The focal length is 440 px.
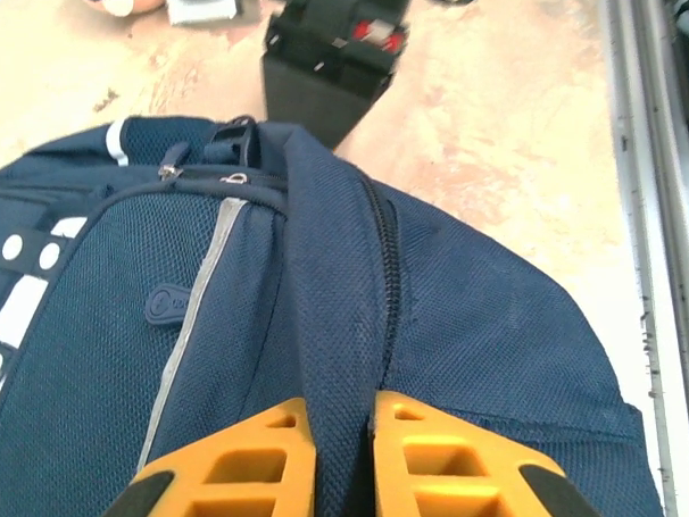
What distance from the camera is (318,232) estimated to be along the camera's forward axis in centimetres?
10.2

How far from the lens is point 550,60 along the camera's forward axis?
34.0 cm

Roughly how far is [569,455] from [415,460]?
71 millimetres

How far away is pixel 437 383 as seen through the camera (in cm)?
12.2

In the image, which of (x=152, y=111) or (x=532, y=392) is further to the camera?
(x=152, y=111)

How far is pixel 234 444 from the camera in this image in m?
0.07

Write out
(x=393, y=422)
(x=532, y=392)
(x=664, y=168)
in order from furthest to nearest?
(x=664, y=168) → (x=532, y=392) → (x=393, y=422)

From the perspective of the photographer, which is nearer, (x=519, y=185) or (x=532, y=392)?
(x=532, y=392)

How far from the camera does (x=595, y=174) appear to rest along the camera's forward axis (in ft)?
0.94

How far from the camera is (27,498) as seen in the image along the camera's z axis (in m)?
0.14

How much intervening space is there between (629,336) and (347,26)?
21.2 centimetres

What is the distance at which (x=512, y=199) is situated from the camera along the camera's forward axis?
0.947ft

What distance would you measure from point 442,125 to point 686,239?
16.8cm

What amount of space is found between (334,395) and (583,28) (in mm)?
392

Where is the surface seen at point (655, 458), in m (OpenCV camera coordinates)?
(0.145, 0.094, 0.209)

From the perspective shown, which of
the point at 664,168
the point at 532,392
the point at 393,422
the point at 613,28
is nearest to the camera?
the point at 393,422

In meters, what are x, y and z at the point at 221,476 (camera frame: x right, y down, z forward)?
(-0.020, 0.035, 0.070)

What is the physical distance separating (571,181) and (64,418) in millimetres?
297

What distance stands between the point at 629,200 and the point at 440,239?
0.627 ft

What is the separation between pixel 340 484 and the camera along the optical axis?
0.07m

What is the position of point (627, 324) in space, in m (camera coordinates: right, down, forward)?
(0.152, 0.035, 0.239)

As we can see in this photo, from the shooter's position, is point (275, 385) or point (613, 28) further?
point (613, 28)

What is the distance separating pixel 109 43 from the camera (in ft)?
1.53
